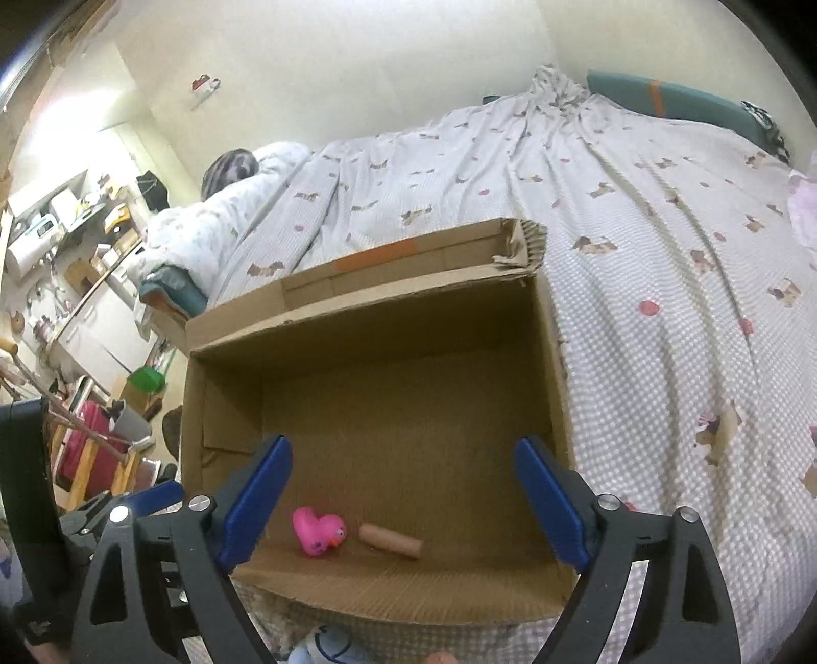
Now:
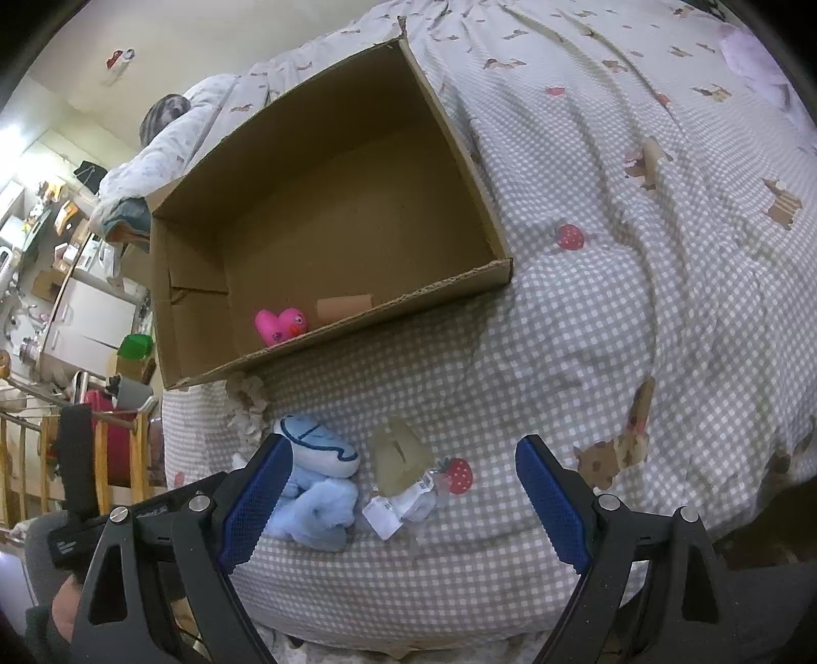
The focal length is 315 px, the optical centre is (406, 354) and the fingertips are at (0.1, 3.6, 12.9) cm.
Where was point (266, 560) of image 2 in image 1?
out of view
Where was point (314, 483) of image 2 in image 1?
out of view
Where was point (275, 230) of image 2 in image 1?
[328, 417]
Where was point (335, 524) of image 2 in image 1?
out of view
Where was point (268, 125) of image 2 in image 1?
[348, 324]
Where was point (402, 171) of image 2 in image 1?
[483, 407]
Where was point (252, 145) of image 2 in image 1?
[323, 336]
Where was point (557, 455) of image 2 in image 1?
out of view
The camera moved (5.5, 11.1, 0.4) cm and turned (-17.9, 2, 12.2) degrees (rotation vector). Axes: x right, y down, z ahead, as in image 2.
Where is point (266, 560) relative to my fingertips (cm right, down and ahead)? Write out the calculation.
In image 1: out of view, so can't triangulate
Depth by eye ≈ 19.5 cm
Right of the camera ≈ -11.2 cm
Down from the camera ≈ 16.6 cm
From the fingertips = (right, down, depth) - fingertips = (-11.2, 16.6, 19.5) - (0.1, 3.6, 12.9) = (-11.3, 13.0, 6.6) cm
Between the fingers? no
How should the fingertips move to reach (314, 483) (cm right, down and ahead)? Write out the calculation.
In image 1: out of view, so can't triangulate
Depth by eye ≈ 19.7 cm
Right of the camera ≈ -6.3 cm
Down from the camera ≈ 8.9 cm
From the fingertips = (right, down, depth) - fingertips = (-6.3, 8.9, 19.7) - (0.1, 3.6, 12.9) = (-6.4, 5.3, 6.8) cm
Between the fingers? no
